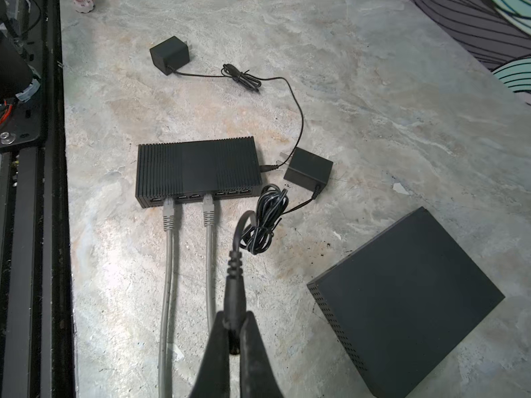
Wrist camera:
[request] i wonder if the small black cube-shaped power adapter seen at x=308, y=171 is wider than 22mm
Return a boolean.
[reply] true
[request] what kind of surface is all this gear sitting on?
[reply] grey stone-patterned surface
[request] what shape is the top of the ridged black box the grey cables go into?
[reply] rectangular
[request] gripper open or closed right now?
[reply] It looks closed, with the jaws together around a black cable end.
